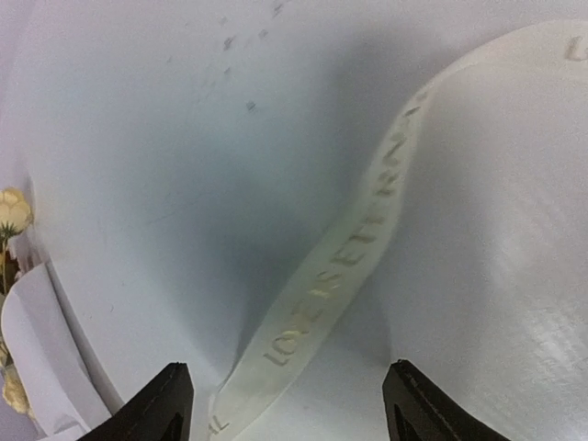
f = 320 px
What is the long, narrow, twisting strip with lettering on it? A printed ribbon
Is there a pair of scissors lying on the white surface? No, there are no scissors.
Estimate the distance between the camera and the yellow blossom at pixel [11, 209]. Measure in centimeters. 21.3 centimeters
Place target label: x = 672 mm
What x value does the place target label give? 672 mm
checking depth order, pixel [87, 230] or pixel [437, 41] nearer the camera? pixel [437, 41]
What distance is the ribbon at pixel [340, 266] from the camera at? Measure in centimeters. 10.7 centimeters
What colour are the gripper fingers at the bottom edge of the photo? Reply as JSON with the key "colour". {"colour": "black"}
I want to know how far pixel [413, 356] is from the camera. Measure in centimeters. 9.7 centimeters
